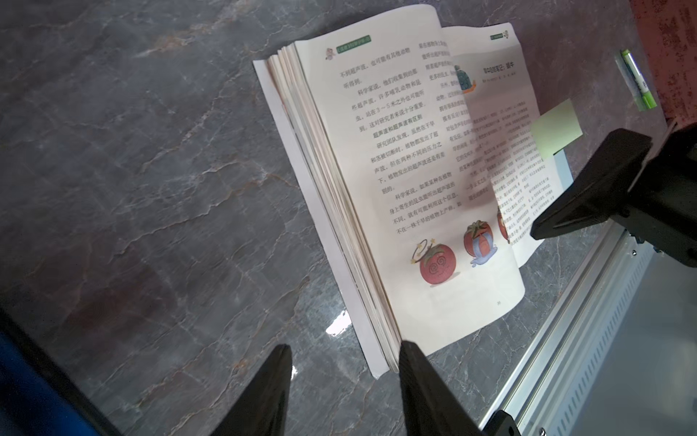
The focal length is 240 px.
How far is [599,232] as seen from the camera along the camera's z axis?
39.0 centimetres

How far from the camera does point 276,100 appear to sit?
0.192 m

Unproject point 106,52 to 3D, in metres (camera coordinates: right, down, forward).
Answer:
(-0.149, -0.094, 0.151)

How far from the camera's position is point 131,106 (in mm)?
154

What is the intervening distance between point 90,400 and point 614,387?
59.9 centimetres

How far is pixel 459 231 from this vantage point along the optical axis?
224mm

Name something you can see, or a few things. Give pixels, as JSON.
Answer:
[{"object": "pale green sticky note", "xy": [556, 126]}]

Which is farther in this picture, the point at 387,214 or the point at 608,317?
the point at 608,317

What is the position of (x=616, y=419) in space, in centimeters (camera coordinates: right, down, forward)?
(39.5, 27.8, 35.4)

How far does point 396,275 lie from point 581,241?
0.341 m

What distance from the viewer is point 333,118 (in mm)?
204

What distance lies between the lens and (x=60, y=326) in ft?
0.433

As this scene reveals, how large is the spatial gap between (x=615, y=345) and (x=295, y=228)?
0.517 m

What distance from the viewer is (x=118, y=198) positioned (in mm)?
147

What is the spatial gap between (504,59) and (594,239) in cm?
29.7

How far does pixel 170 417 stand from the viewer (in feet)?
0.486

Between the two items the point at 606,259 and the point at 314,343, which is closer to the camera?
the point at 314,343

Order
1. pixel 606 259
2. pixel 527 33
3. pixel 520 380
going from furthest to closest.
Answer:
pixel 606 259 > pixel 527 33 > pixel 520 380
